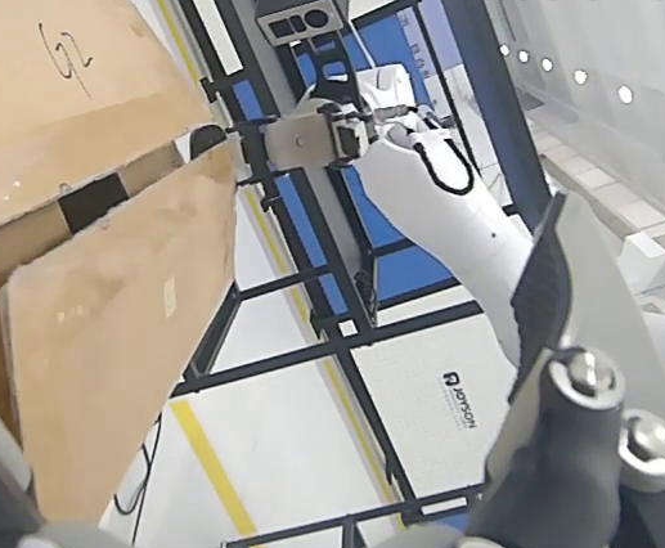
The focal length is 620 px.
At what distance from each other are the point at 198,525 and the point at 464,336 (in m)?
1.86

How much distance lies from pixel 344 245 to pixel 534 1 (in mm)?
5848

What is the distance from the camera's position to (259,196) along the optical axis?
339.3 cm

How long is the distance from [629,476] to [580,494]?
0.060 feet

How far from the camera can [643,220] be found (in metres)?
5.98

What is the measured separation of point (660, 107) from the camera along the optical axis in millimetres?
5750

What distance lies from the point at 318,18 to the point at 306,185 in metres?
0.56

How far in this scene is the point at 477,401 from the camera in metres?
3.56

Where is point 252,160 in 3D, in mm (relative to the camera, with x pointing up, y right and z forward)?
(89, -62, 476)

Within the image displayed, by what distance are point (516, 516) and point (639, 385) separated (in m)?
0.04

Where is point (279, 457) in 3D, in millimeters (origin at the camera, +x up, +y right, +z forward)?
(-727, -216, 2591)

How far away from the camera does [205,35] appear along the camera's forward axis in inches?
118.92

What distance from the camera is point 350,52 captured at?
546mm

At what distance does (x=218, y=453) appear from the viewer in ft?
7.17

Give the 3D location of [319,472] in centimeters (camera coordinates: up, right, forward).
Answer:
(-87.7, -6.5, 291.7)

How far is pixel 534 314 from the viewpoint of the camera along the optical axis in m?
0.11

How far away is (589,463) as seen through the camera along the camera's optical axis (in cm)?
7.9

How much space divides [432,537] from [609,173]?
696.8 cm
